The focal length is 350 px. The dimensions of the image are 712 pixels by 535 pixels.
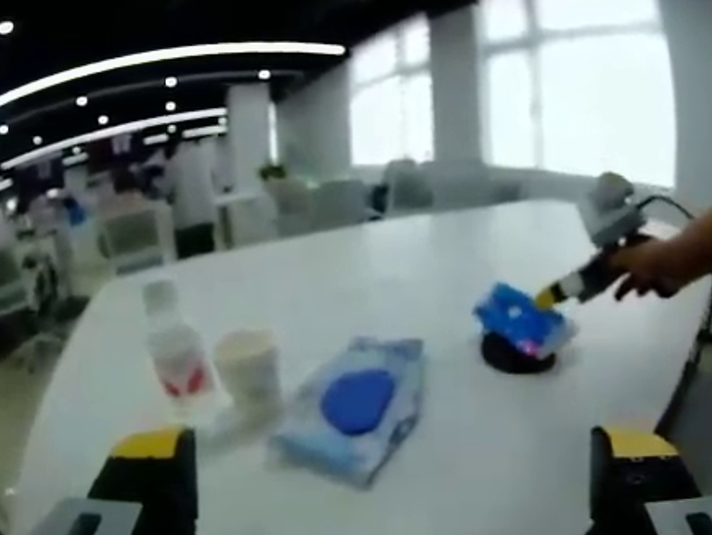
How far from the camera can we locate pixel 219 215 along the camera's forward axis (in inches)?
113.32

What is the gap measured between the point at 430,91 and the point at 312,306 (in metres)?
3.39

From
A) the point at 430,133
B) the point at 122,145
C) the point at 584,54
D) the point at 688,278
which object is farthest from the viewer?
the point at 430,133

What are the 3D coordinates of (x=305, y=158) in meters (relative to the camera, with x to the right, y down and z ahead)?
(-0.911, -1.938, 5.967)

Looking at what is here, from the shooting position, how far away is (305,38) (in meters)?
4.31

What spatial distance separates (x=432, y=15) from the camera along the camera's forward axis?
2.95 meters

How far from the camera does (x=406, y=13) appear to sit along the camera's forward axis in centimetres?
329.6

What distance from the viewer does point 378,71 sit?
4.00 metres

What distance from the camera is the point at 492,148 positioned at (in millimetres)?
2852

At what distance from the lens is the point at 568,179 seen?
2.27 m

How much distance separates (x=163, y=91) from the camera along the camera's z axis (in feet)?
16.57

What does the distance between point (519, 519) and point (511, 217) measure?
138.6 centimetres

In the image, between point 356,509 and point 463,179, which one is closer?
point 356,509

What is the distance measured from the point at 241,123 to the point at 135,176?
361.4 centimetres

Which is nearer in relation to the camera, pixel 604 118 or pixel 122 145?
pixel 604 118

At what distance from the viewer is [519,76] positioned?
2.40 metres

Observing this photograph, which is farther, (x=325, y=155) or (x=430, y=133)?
(x=325, y=155)

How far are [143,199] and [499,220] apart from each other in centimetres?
235.6

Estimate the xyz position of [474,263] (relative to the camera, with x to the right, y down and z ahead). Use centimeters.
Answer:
(29.2, -1.2, 82.5)

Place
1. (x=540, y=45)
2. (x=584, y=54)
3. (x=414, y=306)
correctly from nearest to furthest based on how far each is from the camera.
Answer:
(x=414, y=306), (x=584, y=54), (x=540, y=45)

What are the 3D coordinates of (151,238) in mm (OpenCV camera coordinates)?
(-1493, -224, 2224)

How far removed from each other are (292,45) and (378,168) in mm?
2138

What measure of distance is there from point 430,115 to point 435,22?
1.08 m
